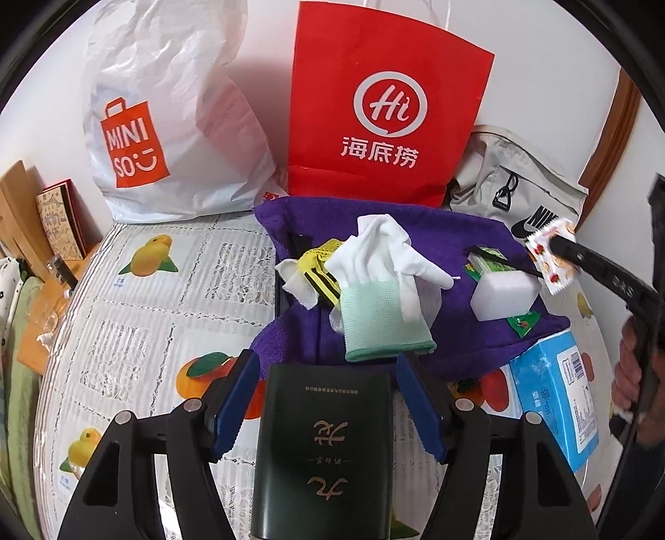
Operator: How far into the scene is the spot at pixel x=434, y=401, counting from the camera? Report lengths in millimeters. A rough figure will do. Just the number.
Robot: 78
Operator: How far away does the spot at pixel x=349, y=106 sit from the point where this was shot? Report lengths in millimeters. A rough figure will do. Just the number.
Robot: 231
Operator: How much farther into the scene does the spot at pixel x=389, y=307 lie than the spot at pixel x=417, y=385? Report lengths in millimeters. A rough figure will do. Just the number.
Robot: 101
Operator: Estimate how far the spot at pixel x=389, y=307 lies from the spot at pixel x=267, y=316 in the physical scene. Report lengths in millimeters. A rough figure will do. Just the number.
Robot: 109
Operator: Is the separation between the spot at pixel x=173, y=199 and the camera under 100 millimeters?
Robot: Nope.
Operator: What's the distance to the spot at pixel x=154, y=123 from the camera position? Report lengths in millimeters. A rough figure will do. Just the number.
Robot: 152
